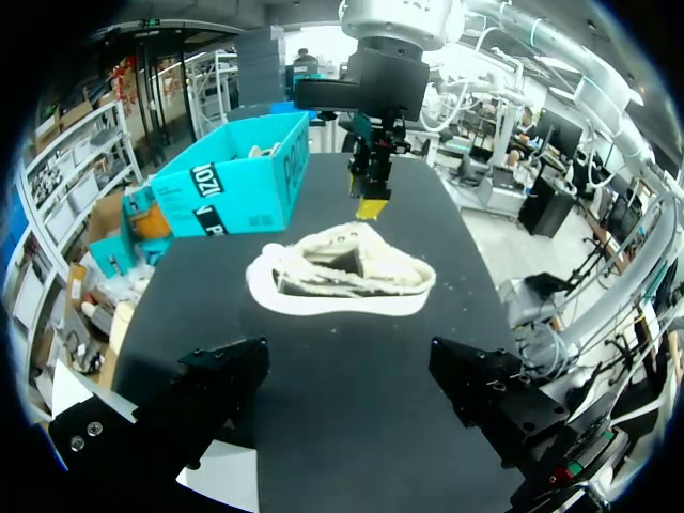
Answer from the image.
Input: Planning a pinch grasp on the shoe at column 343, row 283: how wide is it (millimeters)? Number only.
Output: 112
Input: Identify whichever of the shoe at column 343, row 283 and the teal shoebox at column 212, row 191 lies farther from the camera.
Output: teal shoebox
